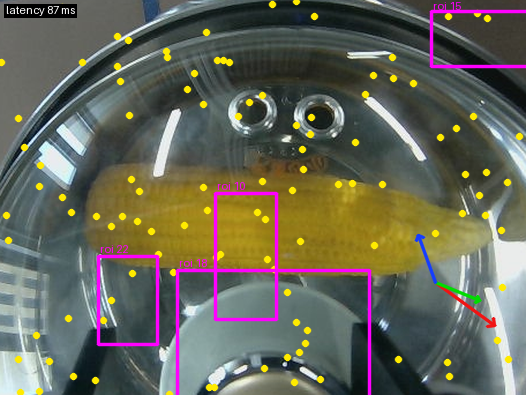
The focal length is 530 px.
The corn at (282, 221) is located 7.8cm from the end effector's fingertips.
